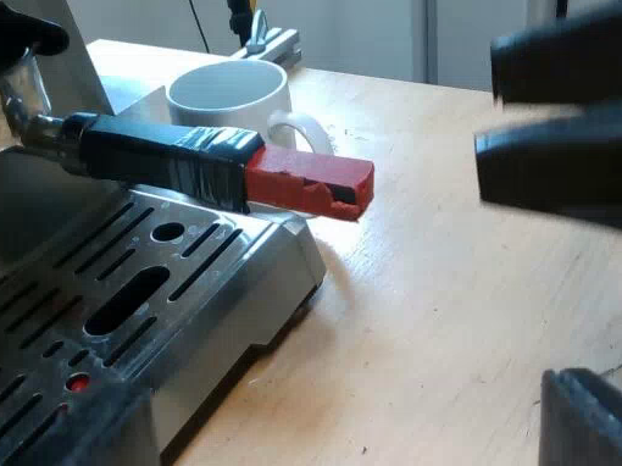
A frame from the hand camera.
Can you measure the point at <209, 367> to the point at <486, 175>?
1: 19.5 centimetres
2: 10.2 centimetres
1
Where along the depth axis is the point at <60, 238>, counting from the camera?
1: 19.5 centimetres
2: 28.9 centimetres
3: 63.6 centimetres
4: 42.9 centimetres
4
Quick sanity check: the point at <26, 143> more than 20 centimetres out from the camera?
1: Yes
2: No
1
